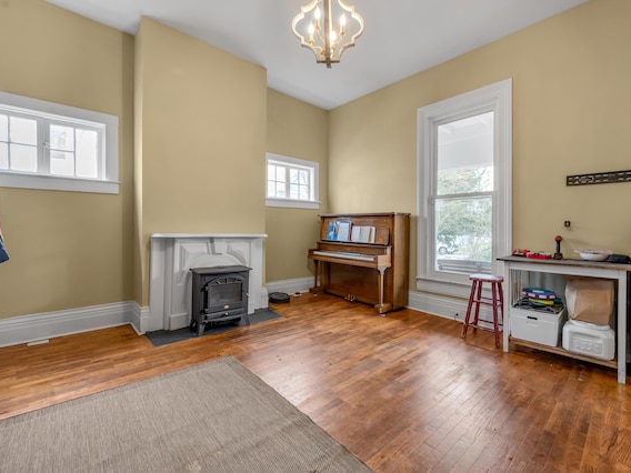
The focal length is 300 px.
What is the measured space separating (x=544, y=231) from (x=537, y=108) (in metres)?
1.25

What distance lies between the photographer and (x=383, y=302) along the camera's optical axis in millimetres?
3855

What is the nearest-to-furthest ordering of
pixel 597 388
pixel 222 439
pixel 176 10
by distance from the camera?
1. pixel 222 439
2. pixel 597 388
3. pixel 176 10

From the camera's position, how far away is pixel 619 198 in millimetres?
2429

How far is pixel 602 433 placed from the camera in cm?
153

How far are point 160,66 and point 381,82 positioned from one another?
2.79 m

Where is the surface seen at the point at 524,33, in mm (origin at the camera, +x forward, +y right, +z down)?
(2991, 2172, -2097)

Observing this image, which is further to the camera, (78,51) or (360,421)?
(78,51)

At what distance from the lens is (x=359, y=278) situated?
4.31 m

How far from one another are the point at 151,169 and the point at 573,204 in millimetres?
4156

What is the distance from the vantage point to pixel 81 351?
2.70 metres

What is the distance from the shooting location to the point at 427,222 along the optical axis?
12.7 ft

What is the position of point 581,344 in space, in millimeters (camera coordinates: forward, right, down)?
(2242, 2090, 849)

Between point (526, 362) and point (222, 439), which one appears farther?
point (526, 362)

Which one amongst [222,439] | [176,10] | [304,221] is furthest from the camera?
[304,221]

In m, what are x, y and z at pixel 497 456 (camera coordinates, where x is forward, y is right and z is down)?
(1.40, 0.88, 1.06)

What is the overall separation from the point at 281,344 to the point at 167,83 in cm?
296

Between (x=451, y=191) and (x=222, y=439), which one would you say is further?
(x=451, y=191)

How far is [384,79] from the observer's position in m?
4.15

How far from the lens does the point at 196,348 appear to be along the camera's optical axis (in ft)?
9.09

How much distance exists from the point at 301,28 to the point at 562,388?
13.1 ft

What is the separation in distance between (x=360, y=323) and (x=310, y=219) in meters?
2.27

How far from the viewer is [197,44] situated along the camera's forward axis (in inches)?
137
